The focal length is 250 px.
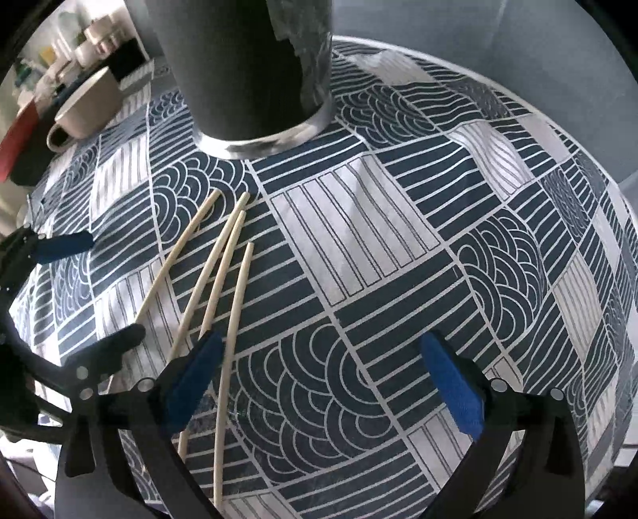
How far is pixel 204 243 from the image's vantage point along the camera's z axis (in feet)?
0.434

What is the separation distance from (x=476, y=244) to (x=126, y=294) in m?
0.224

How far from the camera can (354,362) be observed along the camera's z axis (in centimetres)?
11.1

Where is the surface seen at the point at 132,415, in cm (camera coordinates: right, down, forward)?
(-5.7, 4.6, 4.9)

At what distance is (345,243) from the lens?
129 mm

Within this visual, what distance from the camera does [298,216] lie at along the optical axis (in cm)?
13.5

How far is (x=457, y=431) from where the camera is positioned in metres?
0.095

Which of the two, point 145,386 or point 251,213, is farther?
point 251,213

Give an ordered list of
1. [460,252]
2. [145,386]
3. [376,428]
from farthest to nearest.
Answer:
[460,252] > [376,428] > [145,386]

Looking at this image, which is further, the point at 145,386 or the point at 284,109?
the point at 284,109

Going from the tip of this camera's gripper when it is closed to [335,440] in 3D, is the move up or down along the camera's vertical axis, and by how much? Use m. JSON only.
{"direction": "down", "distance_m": 0.049}

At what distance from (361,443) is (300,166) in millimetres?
163

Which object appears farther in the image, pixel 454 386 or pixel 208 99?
pixel 208 99

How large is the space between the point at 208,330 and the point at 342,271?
7.3 centimetres

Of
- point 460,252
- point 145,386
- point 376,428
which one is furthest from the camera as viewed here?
point 460,252

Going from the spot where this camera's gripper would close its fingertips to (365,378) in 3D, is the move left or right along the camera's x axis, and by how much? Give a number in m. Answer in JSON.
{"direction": "right", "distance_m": 0.022}

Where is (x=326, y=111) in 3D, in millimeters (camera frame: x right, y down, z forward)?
(7, -116, 158)

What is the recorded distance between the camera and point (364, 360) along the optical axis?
4.37 inches

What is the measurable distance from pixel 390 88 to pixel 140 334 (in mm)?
274

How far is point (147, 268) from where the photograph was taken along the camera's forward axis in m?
0.128

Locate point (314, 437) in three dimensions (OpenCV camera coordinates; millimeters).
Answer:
(-2, 84, 99)

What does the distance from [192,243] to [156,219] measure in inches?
1.61

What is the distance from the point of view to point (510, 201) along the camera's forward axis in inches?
5.43

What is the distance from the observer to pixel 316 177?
14.4 cm

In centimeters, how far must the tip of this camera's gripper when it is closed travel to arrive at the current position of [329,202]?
7.4

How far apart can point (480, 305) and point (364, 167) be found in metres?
0.109

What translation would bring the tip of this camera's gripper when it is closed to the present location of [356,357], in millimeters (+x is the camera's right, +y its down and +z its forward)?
(18, 8, -18)
